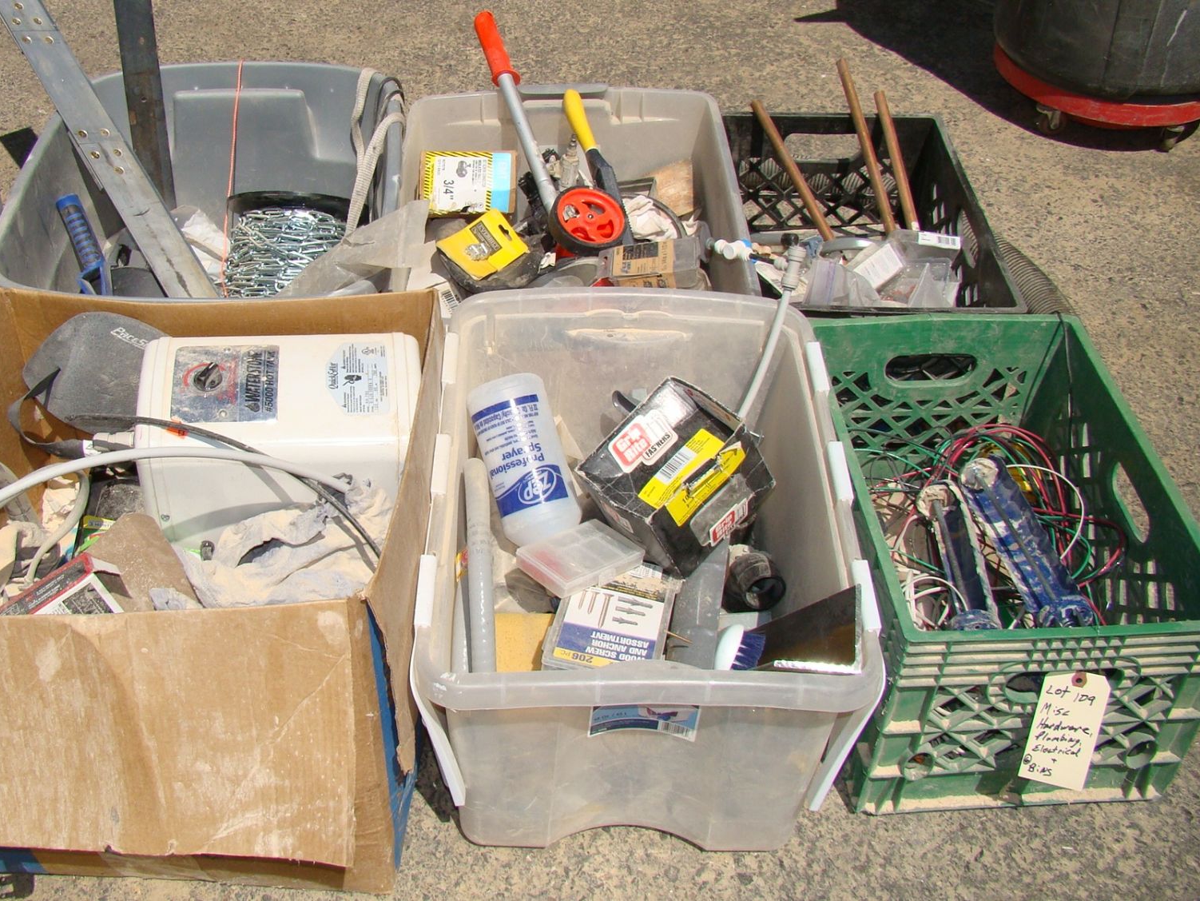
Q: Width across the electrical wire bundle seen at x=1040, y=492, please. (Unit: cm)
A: 28.0 centimeters
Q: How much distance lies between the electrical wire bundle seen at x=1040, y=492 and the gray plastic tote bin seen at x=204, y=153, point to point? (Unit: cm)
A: 112.6 centimeters
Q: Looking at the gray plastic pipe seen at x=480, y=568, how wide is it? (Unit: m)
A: 0.022 meters
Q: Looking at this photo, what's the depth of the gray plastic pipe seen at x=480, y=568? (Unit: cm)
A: 122.6 centimeters
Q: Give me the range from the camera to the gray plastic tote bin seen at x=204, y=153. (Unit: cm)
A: 181.1 centimeters
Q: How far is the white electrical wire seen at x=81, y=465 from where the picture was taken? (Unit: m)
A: 1.148 meters
